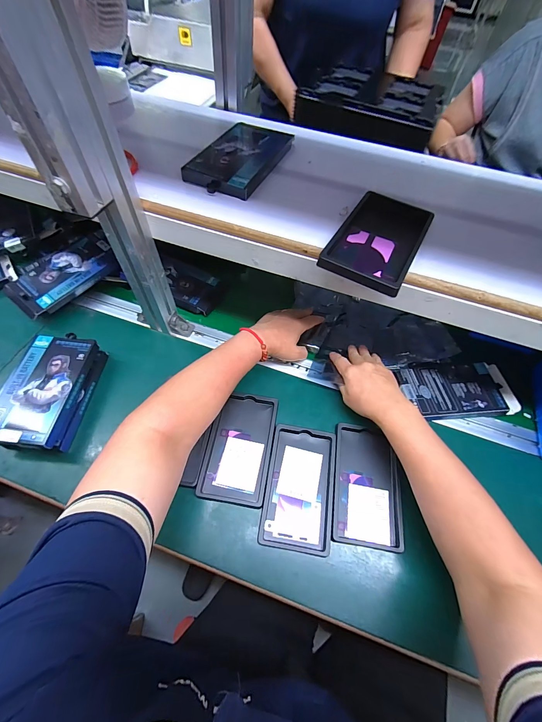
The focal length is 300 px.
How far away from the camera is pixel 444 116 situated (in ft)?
2.814

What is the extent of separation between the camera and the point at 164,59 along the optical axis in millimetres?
1302

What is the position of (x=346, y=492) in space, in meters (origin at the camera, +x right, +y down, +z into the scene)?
(0.108, 0.187, 0.423)

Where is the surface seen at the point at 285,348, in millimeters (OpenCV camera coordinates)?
(24, -20, 483)

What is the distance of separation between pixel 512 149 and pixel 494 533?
3.254 feet

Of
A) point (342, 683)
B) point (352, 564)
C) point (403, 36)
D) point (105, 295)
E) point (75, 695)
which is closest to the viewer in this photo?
point (75, 695)

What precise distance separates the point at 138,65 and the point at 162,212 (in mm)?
1407

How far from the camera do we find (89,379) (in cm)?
47.2

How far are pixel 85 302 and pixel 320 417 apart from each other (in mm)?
494

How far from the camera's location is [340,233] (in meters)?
0.351

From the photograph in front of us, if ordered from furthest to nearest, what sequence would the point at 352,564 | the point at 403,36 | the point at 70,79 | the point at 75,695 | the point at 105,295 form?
1. the point at 403,36
2. the point at 105,295
3. the point at 352,564
4. the point at 70,79
5. the point at 75,695

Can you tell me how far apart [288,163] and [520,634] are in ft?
1.929

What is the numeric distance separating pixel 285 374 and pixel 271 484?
187 mm

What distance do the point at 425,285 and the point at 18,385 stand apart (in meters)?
0.561

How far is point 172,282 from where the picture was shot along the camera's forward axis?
0.574m

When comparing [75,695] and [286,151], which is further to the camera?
[286,151]

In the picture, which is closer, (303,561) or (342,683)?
(303,561)

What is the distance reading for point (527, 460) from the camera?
550mm

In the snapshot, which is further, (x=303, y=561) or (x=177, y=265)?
(x=177, y=265)

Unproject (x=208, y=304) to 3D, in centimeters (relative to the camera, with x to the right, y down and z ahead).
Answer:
(-12.1, -10.8, 57.4)

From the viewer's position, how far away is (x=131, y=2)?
1.135m

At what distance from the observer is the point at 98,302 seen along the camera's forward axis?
584mm

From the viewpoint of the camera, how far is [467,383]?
0.509 meters
